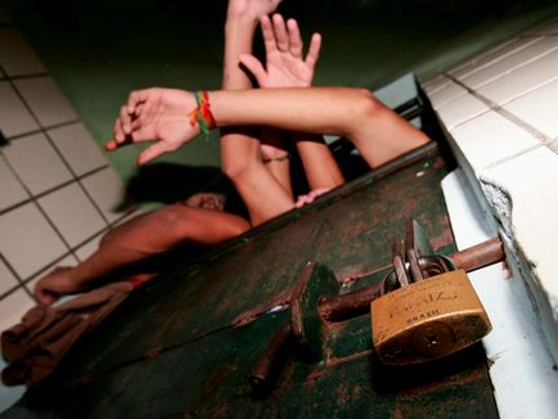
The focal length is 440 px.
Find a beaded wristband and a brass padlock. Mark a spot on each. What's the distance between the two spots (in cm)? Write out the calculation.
Beaded wristband: at (202, 113), depth ≈ 57.9 cm
Brass padlock: at (428, 319), depth ≈ 21.0 cm
Offset across the image ≈ 26.5 cm
Depth offset = 57.9 − 21.0 = 36.9 cm
Distance = √(offset across the image² + depth offset²) = √(26.5² + 36.9²) = 45.4 cm
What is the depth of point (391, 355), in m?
0.222
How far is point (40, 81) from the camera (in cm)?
81.2
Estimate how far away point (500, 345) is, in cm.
24.7
